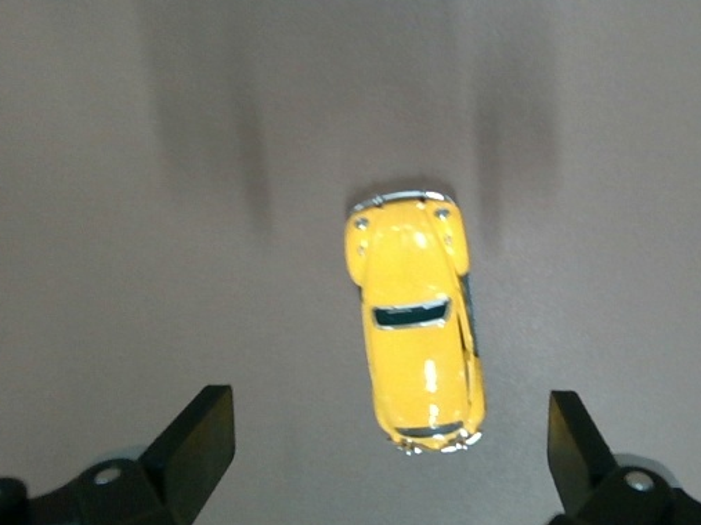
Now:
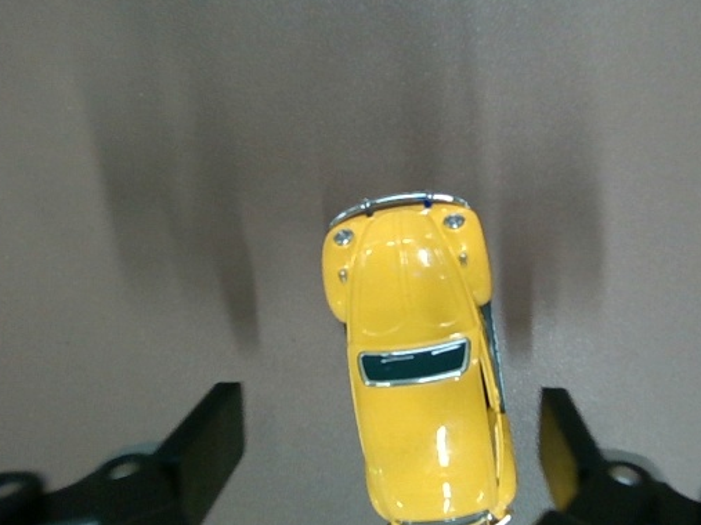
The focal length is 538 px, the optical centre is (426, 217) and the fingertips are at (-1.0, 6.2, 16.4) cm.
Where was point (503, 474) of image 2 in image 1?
[475, 400]
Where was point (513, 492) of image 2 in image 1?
[482, 415]
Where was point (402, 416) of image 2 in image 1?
[401, 352]
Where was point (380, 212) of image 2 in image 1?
[388, 205]
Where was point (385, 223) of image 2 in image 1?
[391, 214]
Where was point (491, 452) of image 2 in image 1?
[465, 381]
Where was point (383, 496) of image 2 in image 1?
[387, 412]
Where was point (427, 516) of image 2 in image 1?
[418, 425]
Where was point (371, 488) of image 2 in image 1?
[378, 406]
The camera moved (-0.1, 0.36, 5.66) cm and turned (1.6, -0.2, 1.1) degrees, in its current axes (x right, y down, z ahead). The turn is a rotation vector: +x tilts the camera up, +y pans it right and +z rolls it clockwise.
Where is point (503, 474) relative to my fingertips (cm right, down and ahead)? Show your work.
Match in image 1: (475, 400)
Lens distortion: small
With the camera's turn undone = (475, 400) rotated by (-1.6, 0.2, -1.1) degrees = (481, 416)
Shift in y = 416 − 474 = -58 px
Pixels from centre = 416 − 217 = 199 px
Depth = (focal length × move down − pixels from centre × move ahead) ÷ shift = (538 × 0.36 − 199 × 5.66) ÷ (-58) = (193.68 − 1126.34) ÷ (-58) = -932.66 ÷ (-58) = 16.1 cm
Right of the camera = (x − centre x) × depth ÷ focal length = (503 − 426) × 16.1 ÷ 538 = 2.3 cm
Down from the camera = (y − centre y) × depth ÷ focal length = (474 − 217) × 16.1 ÷ 538 = 7.7 cm
Offset = (right, down, depth) − fingertips = (2.3, 7.7, 16.1) − (-1.0, 6.2, 16.4) = (3.3, 1.5, -0.3) cm
Between the fingers? maybe
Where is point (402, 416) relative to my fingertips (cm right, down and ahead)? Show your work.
Match in image 1: (401, 352)
Lens distortion: small
With the camera's turn undone = (401, 352) rotated by (-1.6, 0.2, -1.1) degrees = (405, 369)
Shift in y = 369 − 416 = -47 px
Pixels from centre = 369 − 217 = 152 px
Depth = (focal length × move down − pixels from centre × move ahead) ÷ shift = (538 × 0.36 − 152 × 5.66) ÷ (-47) = (193.68 − 860.32) ÷ (-47) = -666.64 ÷ (-47) = 14.2 cm
Right of the camera = (x − centre x) × depth ÷ focal length = (402 − 426) × 14.2 ÷ 538 = -0.6 cm
Down from the camera = (y − centre y) × depth ÷ focal length = (416 − 217) × 14.2 ÷ 538 = 5.3 cm
Offset = (right, down, depth) − fingertips = (-0.6, 5.3, 14.2) − (-1.0, 6.2, 16.4) = (0.4, -0.9, -2.2) cm
Between the fingers? maybe
